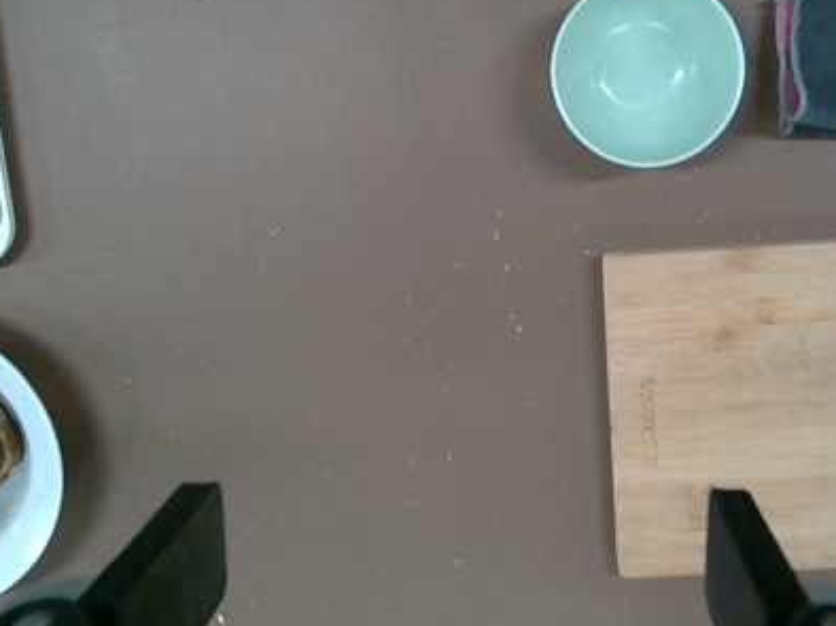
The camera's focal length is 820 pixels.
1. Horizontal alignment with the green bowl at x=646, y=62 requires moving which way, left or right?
I'd say right.
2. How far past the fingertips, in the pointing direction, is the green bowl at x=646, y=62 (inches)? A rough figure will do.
Looks like 16 inches.
